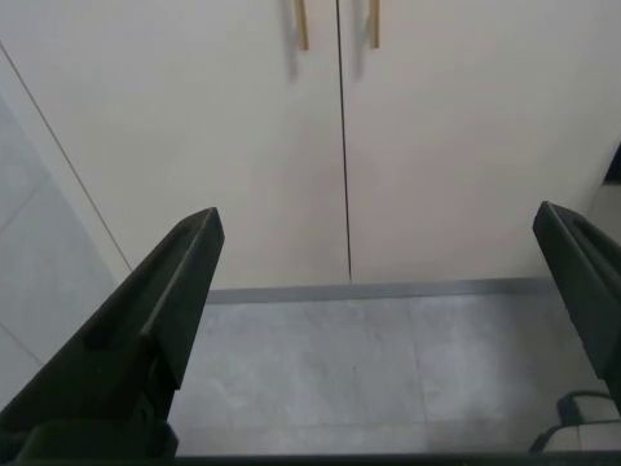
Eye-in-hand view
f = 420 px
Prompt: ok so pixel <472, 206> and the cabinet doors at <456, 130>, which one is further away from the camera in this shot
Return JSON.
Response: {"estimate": "pixel <472, 206>"}

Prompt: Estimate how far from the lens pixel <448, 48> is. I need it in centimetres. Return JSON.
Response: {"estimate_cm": 51.7}

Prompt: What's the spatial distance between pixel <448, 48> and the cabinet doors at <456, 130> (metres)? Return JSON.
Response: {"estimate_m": 0.121}

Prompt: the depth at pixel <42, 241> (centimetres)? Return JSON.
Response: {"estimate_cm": 64.4}

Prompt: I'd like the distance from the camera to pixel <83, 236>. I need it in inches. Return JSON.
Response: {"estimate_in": 29.2}

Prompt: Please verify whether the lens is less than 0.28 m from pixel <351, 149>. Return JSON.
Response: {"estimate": false}

